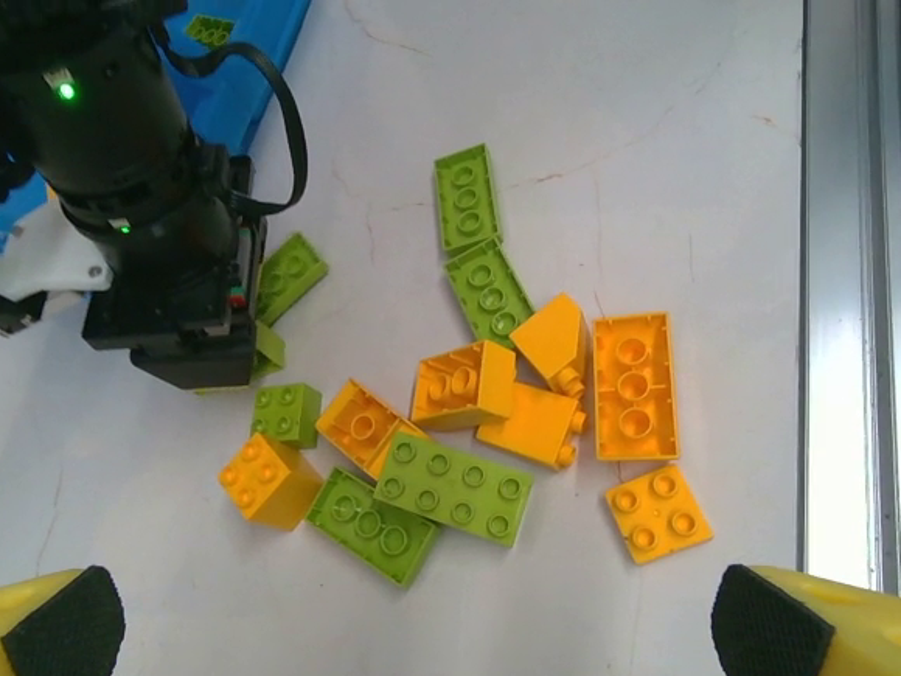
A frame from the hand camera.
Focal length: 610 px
1. Suppose the camera faces due south. Is the chunky green block near x=468, y=493 on the east or west side of the orange-yellow brick near x=267, y=480?
west
2. Which side edge of the image is the chunky green block near x=468, y=493 not nearer to than the orange-yellow brick near x=267, y=480, left or right?
left
